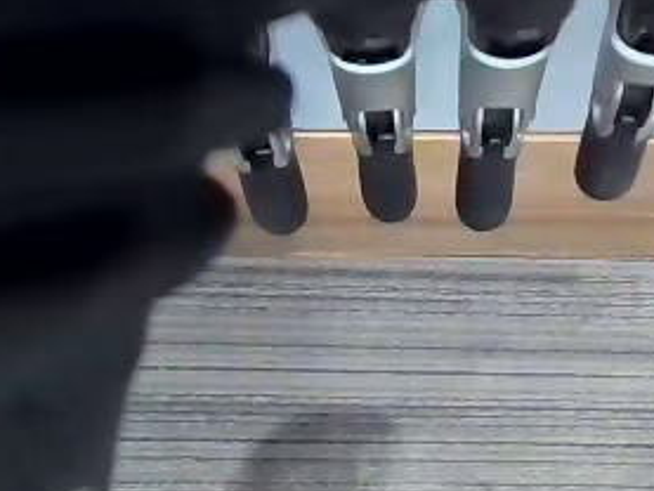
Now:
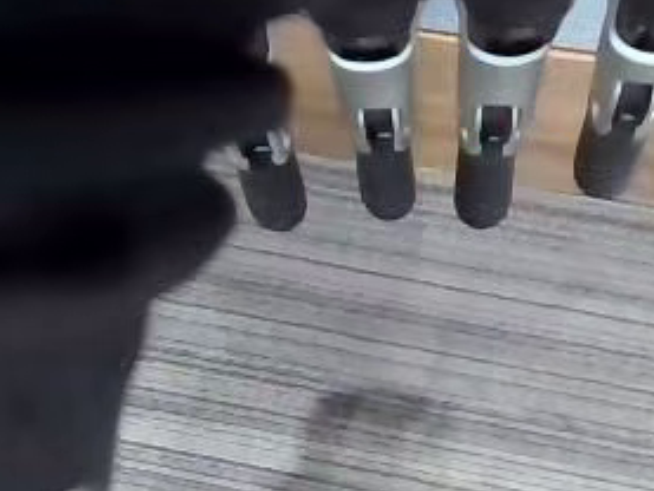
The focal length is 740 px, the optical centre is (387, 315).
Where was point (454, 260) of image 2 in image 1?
[353, 343]
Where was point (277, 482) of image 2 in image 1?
out of view
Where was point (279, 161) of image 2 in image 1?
on the gripper
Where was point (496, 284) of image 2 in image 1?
[397, 360]
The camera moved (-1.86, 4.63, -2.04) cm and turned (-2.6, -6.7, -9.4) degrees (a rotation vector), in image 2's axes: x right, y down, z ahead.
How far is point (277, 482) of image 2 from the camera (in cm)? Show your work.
Match in image 1: out of view, so can't triangulate
Depth by eye ≈ 63.3 cm
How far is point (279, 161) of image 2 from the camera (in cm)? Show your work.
Match in image 1: it moves with the camera, so can't triangulate
Depth by eye ≈ 17.8 cm
